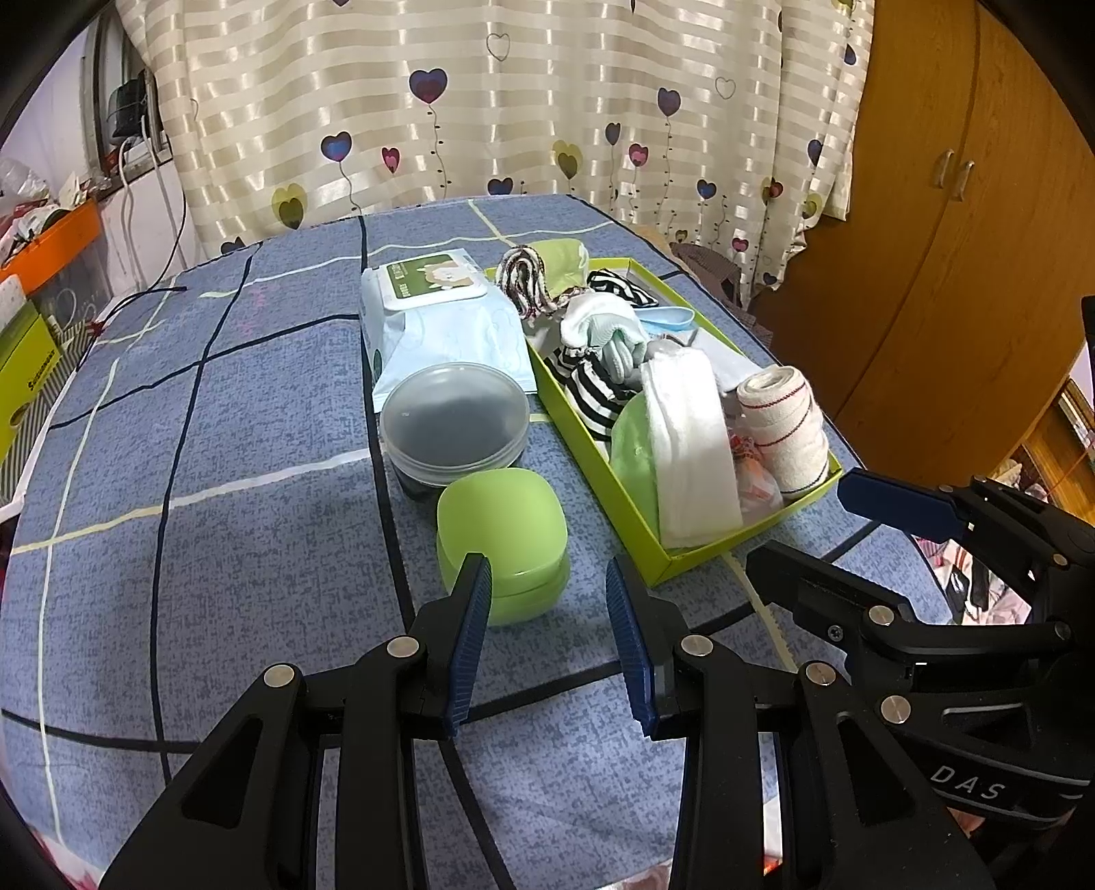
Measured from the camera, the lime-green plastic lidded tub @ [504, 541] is 0.150 m away.
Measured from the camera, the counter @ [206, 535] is 0.191 m away.
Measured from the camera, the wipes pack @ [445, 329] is 0.225 m away.
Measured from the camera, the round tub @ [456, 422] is 0.191 m away.
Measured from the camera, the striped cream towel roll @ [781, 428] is 0.210 m away.
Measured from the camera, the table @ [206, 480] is 0.214 m away.
